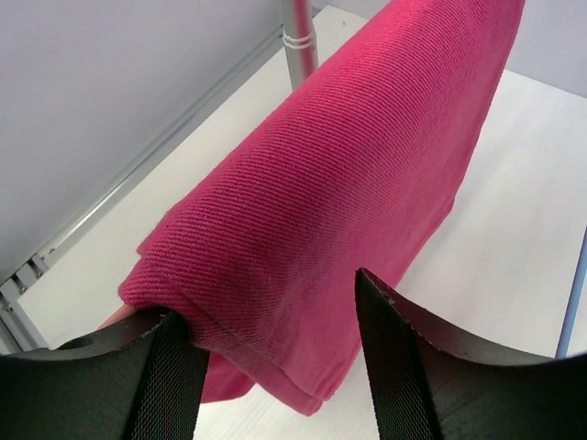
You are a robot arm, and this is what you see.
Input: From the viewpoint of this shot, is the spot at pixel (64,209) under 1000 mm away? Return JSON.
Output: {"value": true}
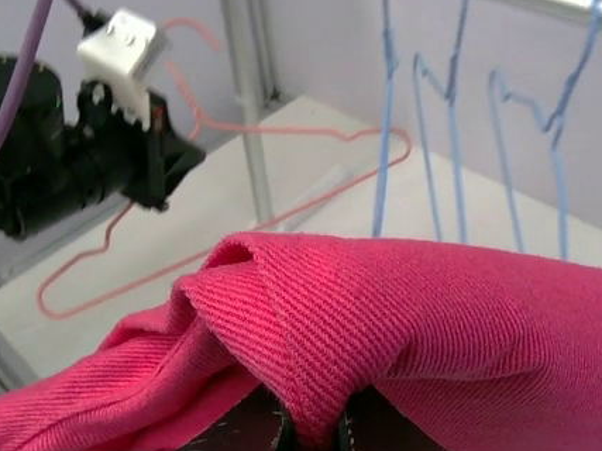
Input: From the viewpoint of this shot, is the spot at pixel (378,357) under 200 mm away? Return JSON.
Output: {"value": true}
